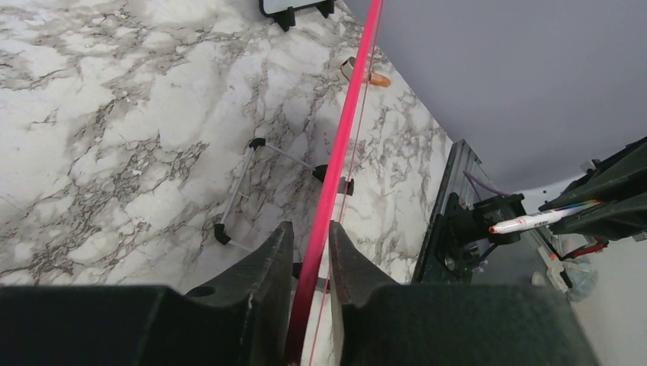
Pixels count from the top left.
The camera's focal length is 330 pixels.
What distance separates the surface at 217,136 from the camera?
418 mm
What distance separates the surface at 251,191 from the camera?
420 mm
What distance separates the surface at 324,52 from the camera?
639 mm
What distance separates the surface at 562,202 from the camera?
266 mm
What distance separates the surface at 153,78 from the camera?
390 mm
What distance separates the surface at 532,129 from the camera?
796 mm
